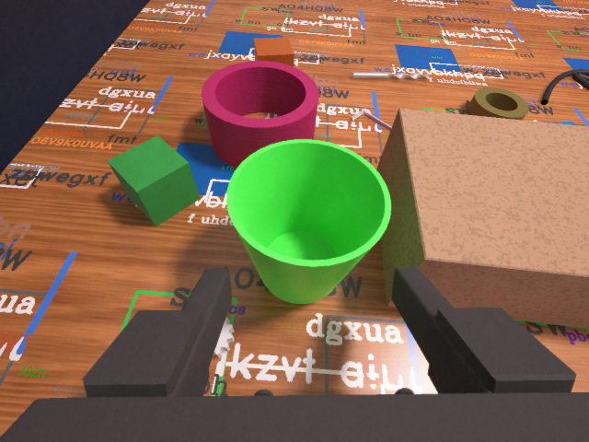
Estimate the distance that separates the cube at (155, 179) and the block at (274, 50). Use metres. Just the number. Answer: 0.201
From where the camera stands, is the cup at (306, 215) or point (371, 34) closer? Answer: cup at (306, 215)
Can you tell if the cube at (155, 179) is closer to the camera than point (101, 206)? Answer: yep
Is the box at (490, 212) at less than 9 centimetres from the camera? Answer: nope
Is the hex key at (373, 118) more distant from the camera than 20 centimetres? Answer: yep
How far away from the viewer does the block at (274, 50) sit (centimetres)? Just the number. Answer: 32.0
